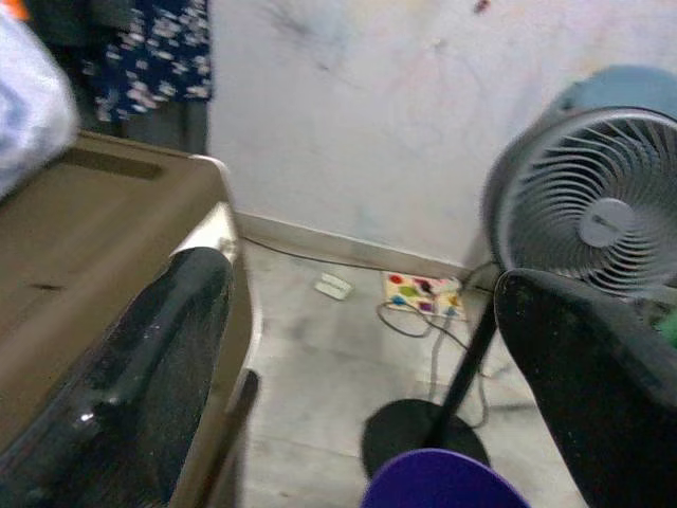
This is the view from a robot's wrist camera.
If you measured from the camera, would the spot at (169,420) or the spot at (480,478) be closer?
spot at (169,420)
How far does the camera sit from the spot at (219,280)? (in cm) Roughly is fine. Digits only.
9
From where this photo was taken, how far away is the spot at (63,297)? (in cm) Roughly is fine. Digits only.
21
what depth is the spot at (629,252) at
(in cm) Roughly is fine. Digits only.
53
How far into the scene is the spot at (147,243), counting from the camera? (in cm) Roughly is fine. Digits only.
27
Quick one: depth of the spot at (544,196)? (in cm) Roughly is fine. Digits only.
51
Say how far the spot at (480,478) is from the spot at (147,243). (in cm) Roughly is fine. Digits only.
60
